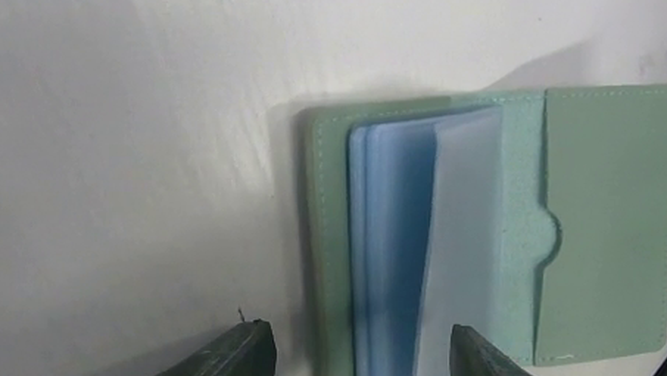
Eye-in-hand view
* **jaw tips to the wallet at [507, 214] forward along the gripper's pointing direction:** 55 mm.
* **lateral correction for the wallet:** Right.
